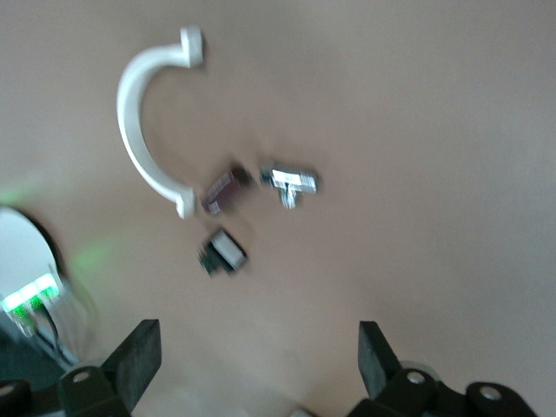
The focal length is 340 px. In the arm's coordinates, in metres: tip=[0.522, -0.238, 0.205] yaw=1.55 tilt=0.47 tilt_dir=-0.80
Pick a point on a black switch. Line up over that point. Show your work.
Black switch: pixel (221, 251)
Spot straight below the gripper: (339, 192)
Offset right in the image ≈ -0.133 m
Offset up in the image ≈ -0.082 m
Image right, in the arm's axes = (cos(yaw), sin(yaw)) = (cos(1.55), sin(1.55)) = (0.021, 1.000)
Image up, in the arm's axes = (-sin(yaw), cos(yaw)) = (-1.000, 0.021)
Move = offset right * image right + offset up * image up = -0.133 * (0.021, 1.000) + (-0.082) * (-1.000, 0.021) = (0.079, -0.135) m
New position = tip + move = (0.522, -0.238) + (0.079, -0.135) = (0.601, -0.373) m
Length of the move = sqrt(0.079^2 + (-0.135)^2) = 0.156 m
Lined up already (within 0.02 m)? 0.156 >= 0.02, so no
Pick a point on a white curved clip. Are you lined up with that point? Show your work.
White curved clip: pixel (129, 115)
Spot straight below the gripper: (339, 192)
Offset right in the image ≈ -0.243 m
Offset up in the image ≈ 0.072 m
Image right, in the arm's axes = (cos(yaw), sin(yaw)) = (cos(1.55), sin(1.55)) = (0.021, 1.000)
Image up, in the arm's axes = (-sin(yaw), cos(yaw)) = (-1.000, 0.021)
Move = offset right * image right + offset up * image up = -0.243 * (0.021, 1.000) + 0.072 * (-1.000, 0.021) = (-0.077, -0.241) m
New position = tip + move = (0.522, -0.238) + (-0.077, -0.241) = (0.445, -0.479) m
Length of the move = sqrt((-0.077)^2 + (-0.241)^2) = 0.253 m
Lined up (within 0.02 m)? 0.253 >= 0.02, so no
